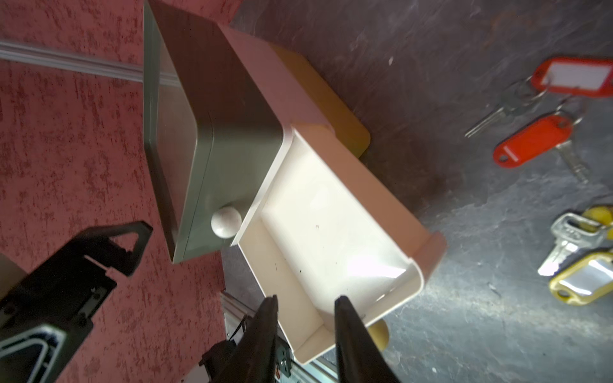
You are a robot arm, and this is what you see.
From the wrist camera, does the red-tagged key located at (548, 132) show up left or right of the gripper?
The answer is right.
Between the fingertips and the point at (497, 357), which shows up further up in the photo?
In the photo, the fingertips appear further up.
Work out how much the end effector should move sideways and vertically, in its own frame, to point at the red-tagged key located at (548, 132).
You'd move 7.5 inches to the right and 1.9 inches up.
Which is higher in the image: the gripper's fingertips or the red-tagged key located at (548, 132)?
The red-tagged key located at (548, 132) is higher in the image.
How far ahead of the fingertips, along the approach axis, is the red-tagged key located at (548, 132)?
Roughly 4.2 inches ahead of the tips.
